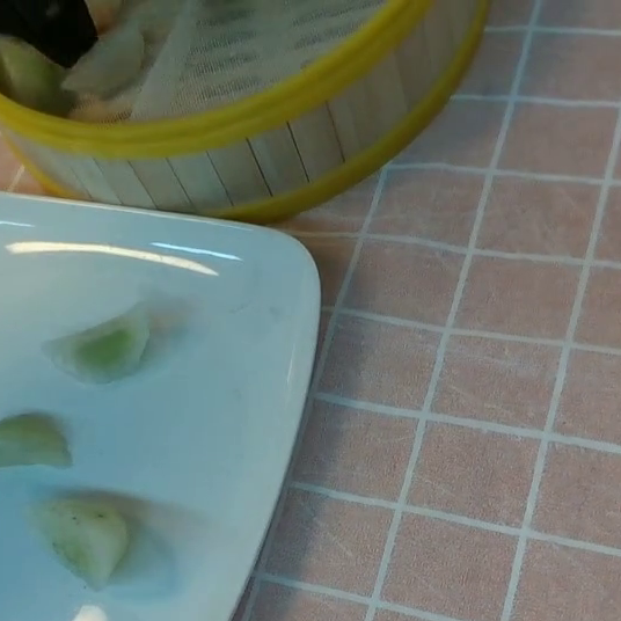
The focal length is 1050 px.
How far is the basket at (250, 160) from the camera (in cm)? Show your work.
Physical size ~ 19.7 cm
Edge pixels: (3, 133), (443, 103)
Size in the image = sqrt((443 - 3)**2 + (133 - 103)**2) = 441 px
Depth = focal length * physical size / size in the image = 1050 * 19.7 / 441 = 46.9 cm
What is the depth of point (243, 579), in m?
0.396
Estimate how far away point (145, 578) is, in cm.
42.3
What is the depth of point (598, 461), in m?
0.388
